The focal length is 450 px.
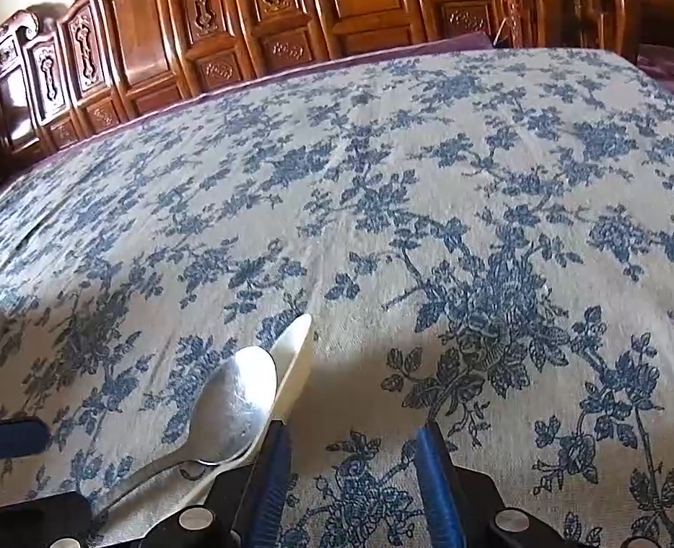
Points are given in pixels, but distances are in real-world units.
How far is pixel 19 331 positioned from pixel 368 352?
0.899 ft

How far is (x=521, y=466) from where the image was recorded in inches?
4.87

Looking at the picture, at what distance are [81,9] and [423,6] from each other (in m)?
1.12

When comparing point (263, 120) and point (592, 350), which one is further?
point (263, 120)

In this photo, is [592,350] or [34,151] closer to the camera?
[592,350]

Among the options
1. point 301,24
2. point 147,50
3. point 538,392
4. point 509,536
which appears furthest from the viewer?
point 147,50

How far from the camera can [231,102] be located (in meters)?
0.55

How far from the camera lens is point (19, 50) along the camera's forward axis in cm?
124.6

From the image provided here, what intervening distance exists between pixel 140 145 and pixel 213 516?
0.56m

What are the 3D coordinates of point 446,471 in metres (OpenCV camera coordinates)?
(0.024, 0.043, 0.088)

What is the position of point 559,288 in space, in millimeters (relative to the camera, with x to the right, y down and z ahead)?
(96, 4, 176)

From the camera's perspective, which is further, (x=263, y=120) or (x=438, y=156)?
(x=263, y=120)

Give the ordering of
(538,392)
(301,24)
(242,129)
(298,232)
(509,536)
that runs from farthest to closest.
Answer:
(301,24), (242,129), (298,232), (538,392), (509,536)

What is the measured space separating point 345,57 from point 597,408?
3.808 ft

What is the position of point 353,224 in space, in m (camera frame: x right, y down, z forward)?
(0.009, -0.028, 0.250)

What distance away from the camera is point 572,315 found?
0.537ft

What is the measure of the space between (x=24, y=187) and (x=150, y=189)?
450 millimetres

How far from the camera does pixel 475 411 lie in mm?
144

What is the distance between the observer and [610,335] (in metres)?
0.15

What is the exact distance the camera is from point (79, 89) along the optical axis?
1291 millimetres

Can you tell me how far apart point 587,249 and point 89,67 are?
1.61 m

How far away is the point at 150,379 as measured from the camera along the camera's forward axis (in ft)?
0.65

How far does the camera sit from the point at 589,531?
0.328ft
